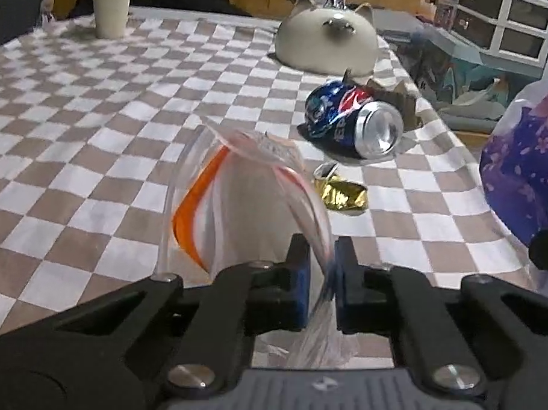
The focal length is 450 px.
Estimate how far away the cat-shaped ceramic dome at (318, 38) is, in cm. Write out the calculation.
Actual size: about 17.4 cm
Endpoints: (277, 31), (379, 50)
Size in the image = sqrt((379 - 277)^2 + (50 - 31)^2) = 104 px
Depth = focal length * actual size / size in the image = 450 * 17.4 / 104 = 75.3 cm
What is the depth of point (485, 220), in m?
0.38
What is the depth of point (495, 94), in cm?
128.4
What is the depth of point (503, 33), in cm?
120.6
